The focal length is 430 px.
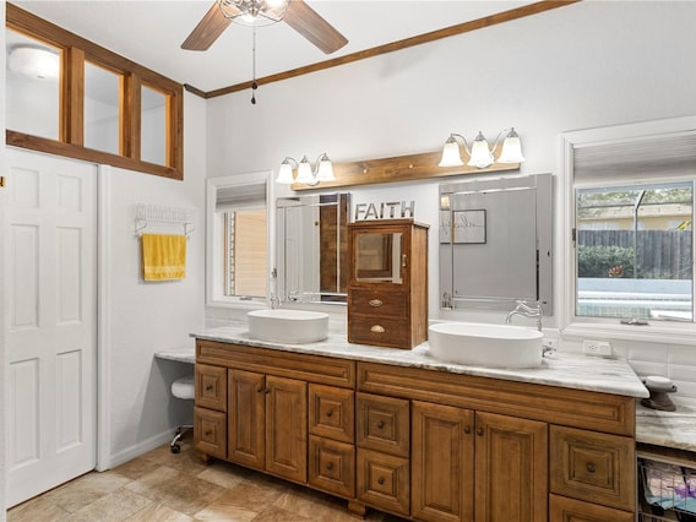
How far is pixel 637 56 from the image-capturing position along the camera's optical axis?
2.26 metres

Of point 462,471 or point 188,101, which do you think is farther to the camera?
point 188,101

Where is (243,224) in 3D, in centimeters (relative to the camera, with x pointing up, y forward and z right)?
(31, 362, -90)

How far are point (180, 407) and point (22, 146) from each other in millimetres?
2160

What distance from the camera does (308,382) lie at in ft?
7.92

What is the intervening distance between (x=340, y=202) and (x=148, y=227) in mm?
1414

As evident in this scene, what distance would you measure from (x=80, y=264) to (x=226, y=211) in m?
1.17

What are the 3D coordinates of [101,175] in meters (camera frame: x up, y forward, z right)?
(0.56, 2.76, -1.64)

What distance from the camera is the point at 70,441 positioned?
2627mm

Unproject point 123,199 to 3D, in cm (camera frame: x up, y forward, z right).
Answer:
(43, 290, -156)

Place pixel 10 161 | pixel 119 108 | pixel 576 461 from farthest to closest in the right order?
1. pixel 119 108
2. pixel 10 161
3. pixel 576 461

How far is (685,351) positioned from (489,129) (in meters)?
1.52

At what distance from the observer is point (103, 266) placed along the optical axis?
9.09 ft

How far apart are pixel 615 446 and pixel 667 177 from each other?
1.35m

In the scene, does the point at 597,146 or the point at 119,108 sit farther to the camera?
the point at 119,108

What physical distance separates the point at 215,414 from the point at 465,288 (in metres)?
1.78

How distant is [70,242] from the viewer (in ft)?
8.59

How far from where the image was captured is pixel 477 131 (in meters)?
2.60

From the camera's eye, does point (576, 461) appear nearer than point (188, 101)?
Yes

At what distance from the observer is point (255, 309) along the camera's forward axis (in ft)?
10.9

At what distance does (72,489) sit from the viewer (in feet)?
8.29

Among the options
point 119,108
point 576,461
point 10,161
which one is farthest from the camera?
point 119,108

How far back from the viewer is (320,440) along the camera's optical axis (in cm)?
238
